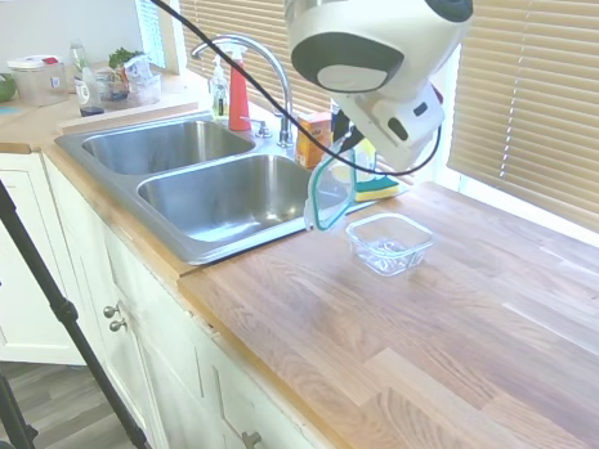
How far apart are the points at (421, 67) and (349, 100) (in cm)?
16.3
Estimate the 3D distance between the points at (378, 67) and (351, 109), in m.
0.188
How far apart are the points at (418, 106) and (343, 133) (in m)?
0.163
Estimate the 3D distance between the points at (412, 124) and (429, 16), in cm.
15.2
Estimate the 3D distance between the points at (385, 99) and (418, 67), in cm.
6.8
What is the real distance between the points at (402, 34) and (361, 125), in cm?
20.9
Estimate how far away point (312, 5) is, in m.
0.467
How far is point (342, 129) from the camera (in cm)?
73.2
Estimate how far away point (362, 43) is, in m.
0.468
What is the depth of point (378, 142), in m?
0.671
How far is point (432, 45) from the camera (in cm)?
48.5
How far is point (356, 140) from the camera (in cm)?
72.3
